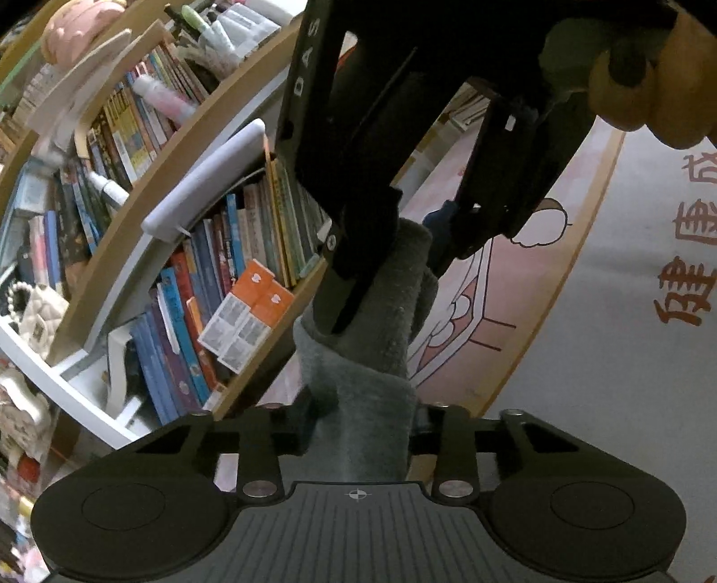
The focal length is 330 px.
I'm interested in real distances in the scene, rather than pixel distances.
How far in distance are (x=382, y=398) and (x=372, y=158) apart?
0.221 ft

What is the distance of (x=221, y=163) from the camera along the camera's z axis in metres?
0.369

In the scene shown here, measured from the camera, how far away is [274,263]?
1.644 ft

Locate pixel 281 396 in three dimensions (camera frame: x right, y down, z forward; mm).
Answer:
(-89, 100, 369)

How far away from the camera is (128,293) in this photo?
56.7cm

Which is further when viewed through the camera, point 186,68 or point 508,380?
point 186,68

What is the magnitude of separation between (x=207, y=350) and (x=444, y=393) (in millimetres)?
427

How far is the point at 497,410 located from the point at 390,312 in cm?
6.9

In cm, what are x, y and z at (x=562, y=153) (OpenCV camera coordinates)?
(7.4, -5.7, 9.6)

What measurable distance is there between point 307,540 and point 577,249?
0.538 ft

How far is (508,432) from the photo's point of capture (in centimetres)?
7.9

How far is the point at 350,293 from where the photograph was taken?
0.101 meters

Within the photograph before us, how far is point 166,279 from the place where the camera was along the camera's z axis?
0.460m

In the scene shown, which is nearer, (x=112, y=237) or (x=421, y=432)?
(x=421, y=432)

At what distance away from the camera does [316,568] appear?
0.039m

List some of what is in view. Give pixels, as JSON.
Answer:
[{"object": "grey knit cloth", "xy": [372, 367]}]

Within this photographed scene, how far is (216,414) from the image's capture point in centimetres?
45.0

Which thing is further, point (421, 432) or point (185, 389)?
point (185, 389)
